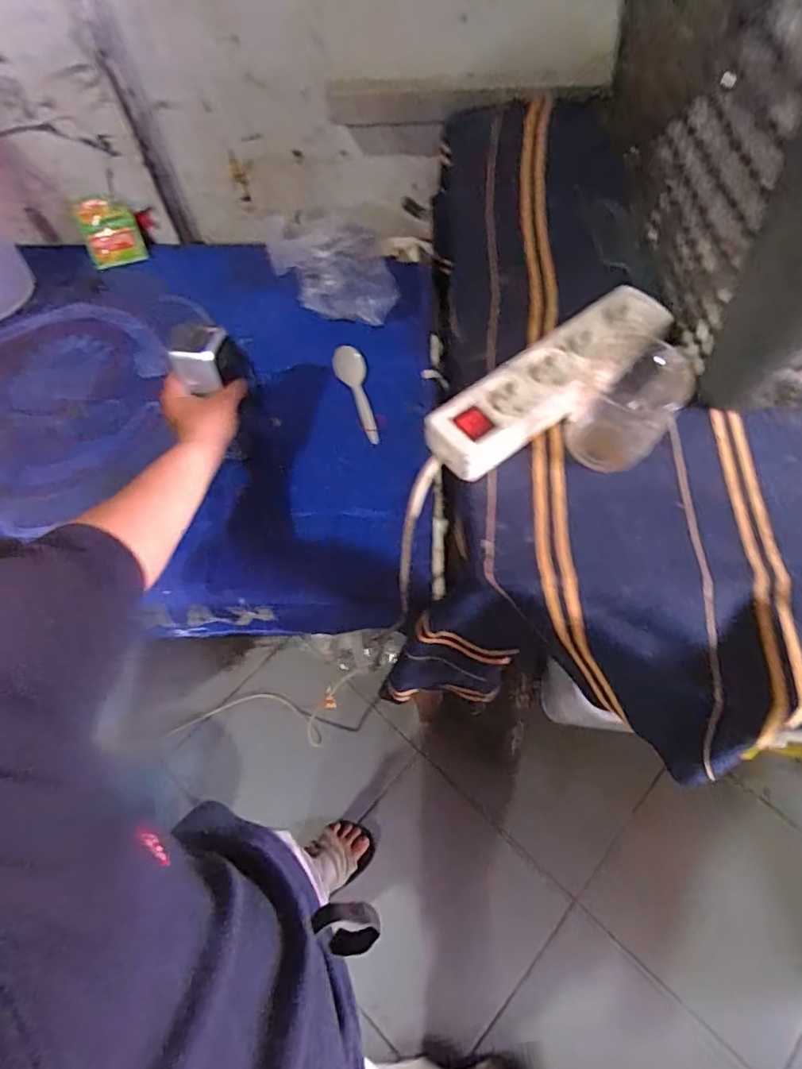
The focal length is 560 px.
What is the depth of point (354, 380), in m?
0.688
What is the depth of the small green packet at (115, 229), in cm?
83.0
